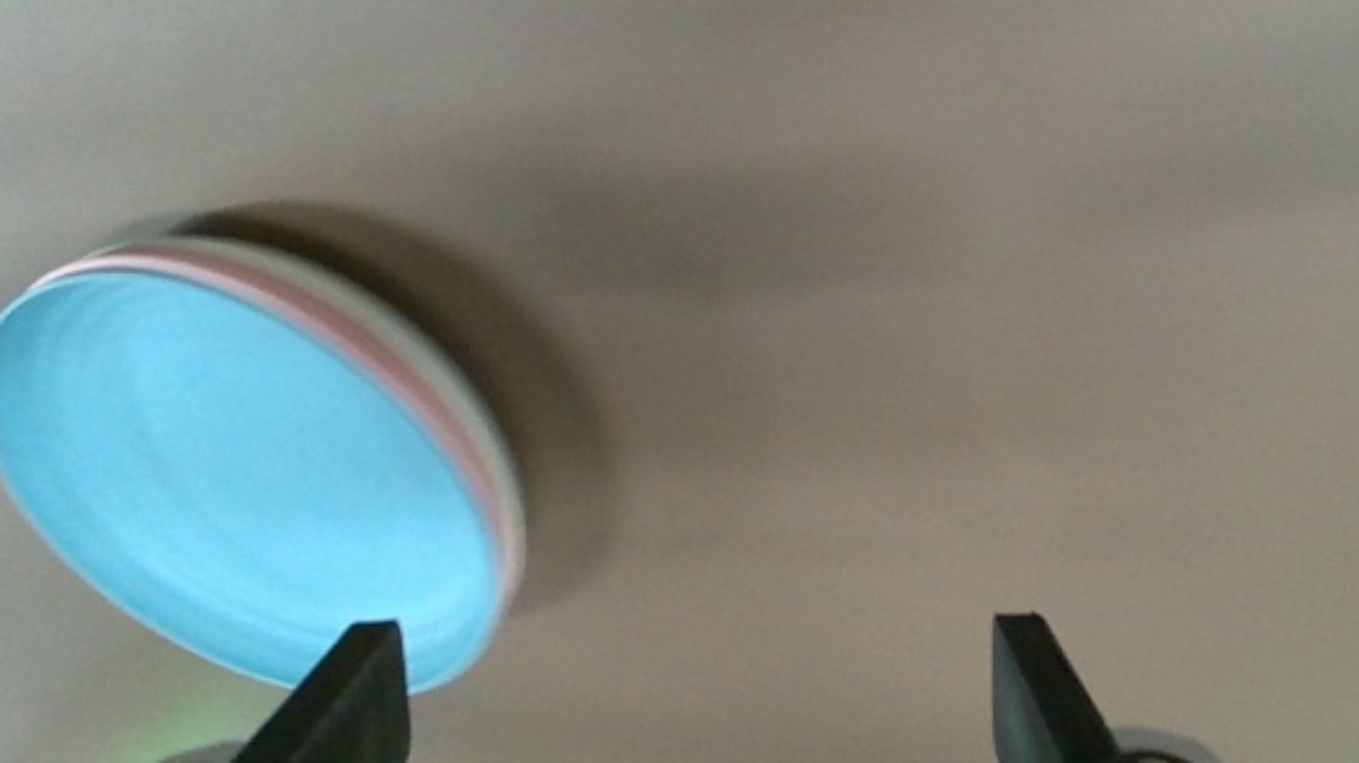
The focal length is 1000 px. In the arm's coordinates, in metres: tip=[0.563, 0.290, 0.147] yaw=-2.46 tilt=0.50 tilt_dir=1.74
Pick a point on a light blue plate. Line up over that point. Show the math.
Light blue plate: at (238, 488)
Going straight down, the gripper lands at: (858, 213)
Offset right in the image ≈ -0.229 m
Offset up in the image ≈ -0.131 m
Image right, in the arm's axes = (cos(yaw), sin(yaw)) = (cos(-2.46), sin(-2.46)) = (-0.777, -0.630)
Image up, in the arm's axes = (-sin(yaw), cos(yaw)) = (0.630, -0.777)
Move = offset right × image right + offset up × image up = -0.229 × (-0.777, -0.630) + (-0.131) × (0.630, -0.777) = (0.095, 0.246) m
New position = tip + move = (0.563, 0.290) + (0.095, 0.246) = (0.658, 0.536) m
Length of the move = √(0.095² + 0.246²) = 0.264 m
Lined up before the move (within 0.02 m)? 0.264 ≥ 0.02, so no
